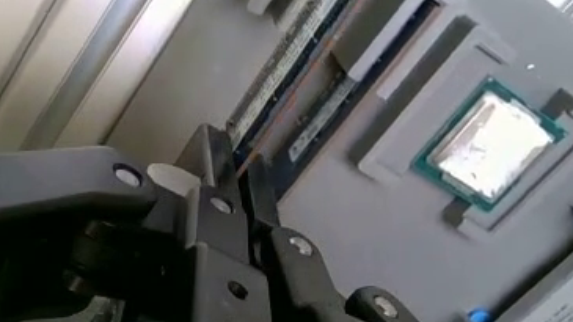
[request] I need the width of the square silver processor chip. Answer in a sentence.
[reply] To fit around the square silver processor chip, the fingers should spread 1.3 inches.
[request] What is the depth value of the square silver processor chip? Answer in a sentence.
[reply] The range from the camera to the square silver processor chip is 7.9 inches.
